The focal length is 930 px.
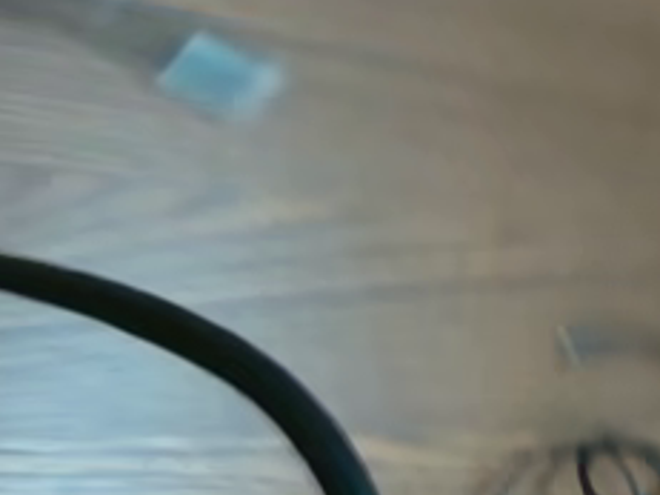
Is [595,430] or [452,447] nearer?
[452,447]

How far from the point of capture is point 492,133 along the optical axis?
0.551 m

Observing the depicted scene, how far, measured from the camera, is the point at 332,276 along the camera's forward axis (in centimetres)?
48.0

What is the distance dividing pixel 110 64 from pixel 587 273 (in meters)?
0.295

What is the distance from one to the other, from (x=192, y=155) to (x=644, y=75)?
32.6 centimetres

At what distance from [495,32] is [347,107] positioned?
12.2 cm

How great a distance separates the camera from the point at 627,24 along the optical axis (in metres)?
0.625

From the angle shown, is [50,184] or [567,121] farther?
[567,121]

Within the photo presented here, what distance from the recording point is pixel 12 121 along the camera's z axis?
43.0cm

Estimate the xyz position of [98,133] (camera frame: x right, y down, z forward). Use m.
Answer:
(-0.105, -0.051, 0.446)

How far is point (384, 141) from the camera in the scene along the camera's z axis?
1.690 feet

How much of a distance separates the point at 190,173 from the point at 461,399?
7.25 inches

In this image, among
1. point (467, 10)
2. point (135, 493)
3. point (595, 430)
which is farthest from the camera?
point (467, 10)

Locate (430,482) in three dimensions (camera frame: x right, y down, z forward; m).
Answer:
(0.053, 0.123, 0.476)

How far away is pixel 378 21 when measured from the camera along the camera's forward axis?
53.3 cm

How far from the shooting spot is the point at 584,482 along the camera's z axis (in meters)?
0.518

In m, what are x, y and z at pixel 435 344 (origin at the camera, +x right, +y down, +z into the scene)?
(0.058, 0.053, 0.497)

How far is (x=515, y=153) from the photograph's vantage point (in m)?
0.554

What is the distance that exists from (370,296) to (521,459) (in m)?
0.126

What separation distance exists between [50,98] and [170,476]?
0.586 ft

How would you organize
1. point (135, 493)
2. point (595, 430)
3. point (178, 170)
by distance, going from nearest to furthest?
1. point (135, 493)
2. point (178, 170)
3. point (595, 430)

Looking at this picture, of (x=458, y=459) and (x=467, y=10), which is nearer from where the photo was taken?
(x=458, y=459)

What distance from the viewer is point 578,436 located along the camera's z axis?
52.4cm
